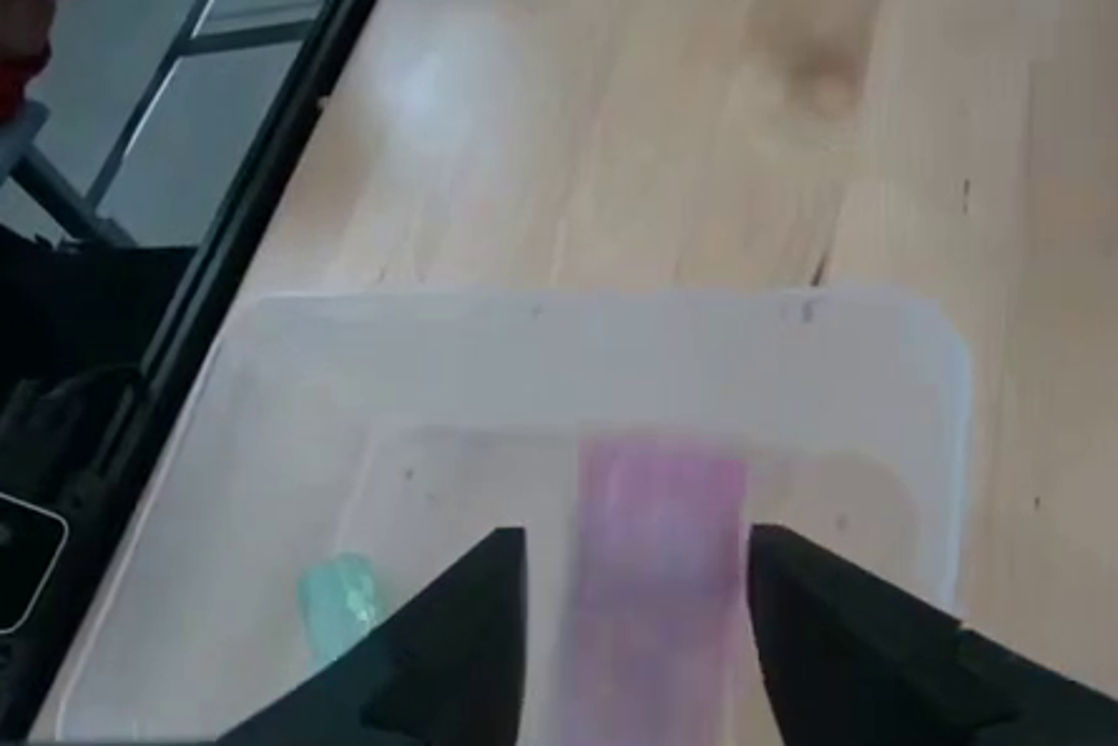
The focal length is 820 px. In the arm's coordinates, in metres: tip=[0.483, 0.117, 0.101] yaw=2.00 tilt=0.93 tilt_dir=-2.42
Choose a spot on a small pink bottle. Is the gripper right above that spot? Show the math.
Small pink bottle: pixel (654, 609)
Going straight down, the gripper lands at: (784, 712)
Offset right in the picture ~ -0.031 m
Offset up in the picture ~ 0.028 m
Picture right, in the arm's axes = (cos(yaw), sin(yaw)) = (cos(2.00), sin(2.00)) = (-0.416, 0.909)
Picture up, in the arm's axes = (-sin(yaw), cos(yaw)) = (-0.909, -0.416)
Move = offset right * picture right + offset up * picture up = -0.031 * (-0.416, 0.909) + 0.028 * (-0.909, -0.416) = (-0.013, -0.040) m
New position = tip + move = (0.483, 0.117) + (-0.013, -0.040) = (0.470, 0.077) m
Distance to move = sqrt((-0.013)**2 + (-0.040)**2) = 0.042 m
Lined up (within 0.02 m)? 0.042 >= 0.02, so no
